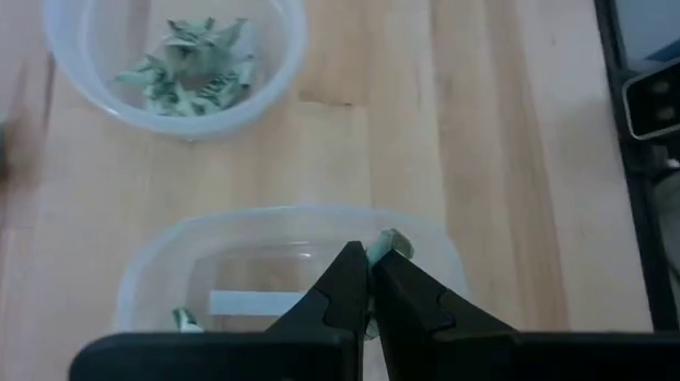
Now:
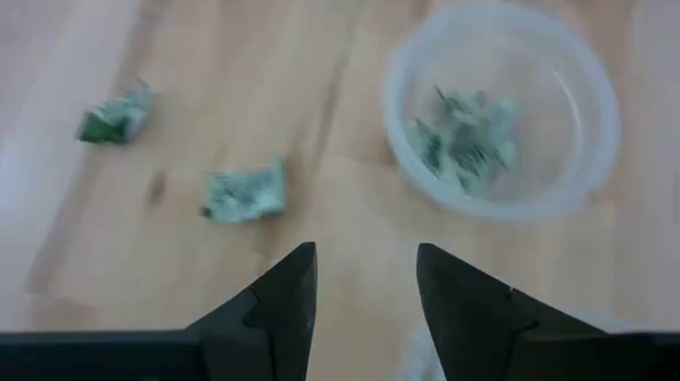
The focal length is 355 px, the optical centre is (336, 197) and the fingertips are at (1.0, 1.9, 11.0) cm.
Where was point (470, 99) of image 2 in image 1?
[197, 26]
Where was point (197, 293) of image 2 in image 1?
out of view
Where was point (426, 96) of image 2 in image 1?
[161, 31]
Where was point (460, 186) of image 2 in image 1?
[193, 114]
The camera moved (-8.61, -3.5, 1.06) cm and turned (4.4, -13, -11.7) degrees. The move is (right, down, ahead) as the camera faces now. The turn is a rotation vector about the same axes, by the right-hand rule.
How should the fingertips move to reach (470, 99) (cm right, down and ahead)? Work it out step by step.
Same point in image 1: (197, 26)
Lens distortion: small
Without the rotation = (197, 26) rotated by (-4.4, 13, 11.7) degrees = (317, 51)
Parallax in x = 317 - 470 = -153 px
Pixels from centre = 317 - 336 = -19 px
Depth = (focal length * move right - pixels from centre * move ahead) / parallax = (355 * (-8.61) - (-19) * 1.06) / (-153) = (-3056.55 - (-20.14)) / (-153) = -3036.41 / (-153) = 19.8 cm
Right of the camera = (x - centre x) * depth / focal length = (470 - 336) * 19.8 / 355 = 7.5 cm
Down from the camera = (y - centre y) * depth / focal length = (99 - 197) * 19.8 / 355 = -5.5 cm
Offset = (right, down, depth) - fingertips = (7.5, -5.5, 19.8) - (1.0, 1.9, 11.0) = (6.5, -7.4, 8.8) cm
Is that point where the fingertips would close? no
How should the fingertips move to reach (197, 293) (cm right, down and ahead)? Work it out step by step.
Same point in image 1: out of view, so can't triangulate
Depth by eye: about 19.6 cm
Right of the camera = (x - centre x) * depth / focal length = (197 - 336) * 19.6 / 355 = -7.7 cm
Down from the camera = (y - centre y) * depth / focal length = (293 - 197) * 19.6 / 355 = 5.3 cm
Offset = (right, down, depth) - fingertips = (-7.7, 5.3, 19.6) - (1.0, 1.9, 11.0) = (-8.7, 3.4, 8.6) cm
Is that point where the fingertips would close? no
